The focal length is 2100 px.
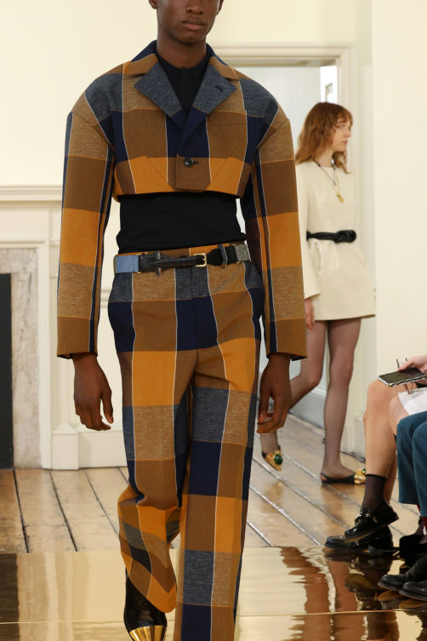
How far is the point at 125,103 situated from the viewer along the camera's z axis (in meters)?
3.83

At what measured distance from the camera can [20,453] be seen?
32.0 feet

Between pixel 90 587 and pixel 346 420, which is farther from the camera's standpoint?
pixel 346 420

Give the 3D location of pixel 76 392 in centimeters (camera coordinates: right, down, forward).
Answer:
(-25, 13, 386)

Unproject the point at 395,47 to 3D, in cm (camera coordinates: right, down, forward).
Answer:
(84, -127, 978)

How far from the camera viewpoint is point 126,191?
387 cm

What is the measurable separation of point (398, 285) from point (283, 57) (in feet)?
5.01

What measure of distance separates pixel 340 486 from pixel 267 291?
15.5 feet

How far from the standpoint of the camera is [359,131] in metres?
10.5

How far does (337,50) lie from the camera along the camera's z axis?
10.6 meters

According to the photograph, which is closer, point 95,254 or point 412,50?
point 95,254

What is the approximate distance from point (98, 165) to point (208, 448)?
555mm

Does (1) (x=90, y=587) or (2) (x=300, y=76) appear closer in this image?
(1) (x=90, y=587)

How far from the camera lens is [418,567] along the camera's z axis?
5.72 m

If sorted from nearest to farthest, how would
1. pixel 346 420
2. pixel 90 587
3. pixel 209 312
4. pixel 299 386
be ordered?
pixel 209 312, pixel 90 587, pixel 299 386, pixel 346 420

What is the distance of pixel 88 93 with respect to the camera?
386 centimetres

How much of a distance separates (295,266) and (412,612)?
1.66 metres

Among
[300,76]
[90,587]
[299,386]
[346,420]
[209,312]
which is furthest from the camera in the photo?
[300,76]

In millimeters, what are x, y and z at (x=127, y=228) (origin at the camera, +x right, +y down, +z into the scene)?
(-160, -170, 3895)

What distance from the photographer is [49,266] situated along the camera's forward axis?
9.70 meters

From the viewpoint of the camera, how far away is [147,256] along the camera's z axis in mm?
3824

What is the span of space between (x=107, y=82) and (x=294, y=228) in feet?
1.55

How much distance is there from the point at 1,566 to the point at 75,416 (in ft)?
11.6
